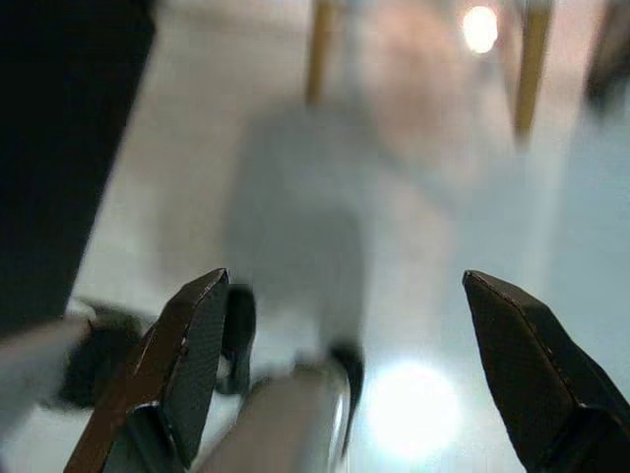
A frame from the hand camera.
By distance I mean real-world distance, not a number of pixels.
> Distance between the spot at 556,341 and the spot at 244,284 please
Answer in a sentence.
As the crow flies, the spot at 556,341 to the spot at 244,284 is 608 mm.
> Under 53 mm from the camera, the spot at 546,401? (yes/no)
no
> Please tell me the depth of the spot at 187,328 as seen from the camera. Answer in a sentence.
Seen from the camera, the spot at 187,328 lies at a depth of 80 mm.
> Tell me the distance from the viewpoint to the spot at 392,318. Answer in a sentence.
The photo places the spot at 392,318 at a depth of 577 mm.
> How far would I have to move to get from the spot at 392,318 to the spot at 546,401 in a straight line? Answer in a sentence.
Measured in 3D, the distance from the spot at 392,318 to the spot at 546,401 is 518 mm.
> depth of the spot at 556,341
Answer in a sentence.
The distance from the camera to the spot at 556,341 is 77 mm.
> is the camera less than 990 mm away from the spot at 383,384
(yes/no)
yes
